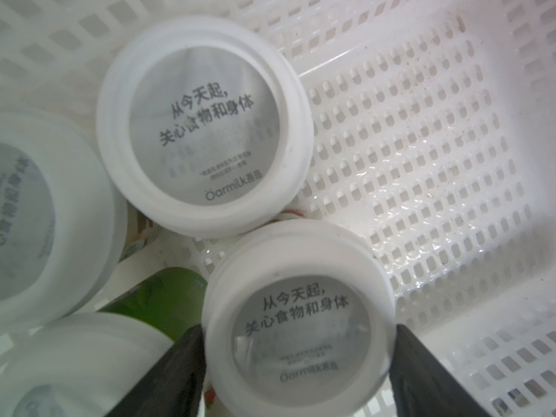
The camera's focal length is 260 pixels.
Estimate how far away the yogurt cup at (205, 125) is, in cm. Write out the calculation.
Physical size ~ 6.6 cm
Endpoints: (130, 201), (279, 52)
Apparent size = sqrt((279 - 130)**2 + (201 - 52)**2) = 211 px
Distance = focal length * physical size / apparent size = 260 * 6.6 / 211 = 8.1 cm
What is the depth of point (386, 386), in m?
0.166
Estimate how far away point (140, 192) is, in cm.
8.2
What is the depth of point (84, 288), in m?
0.087
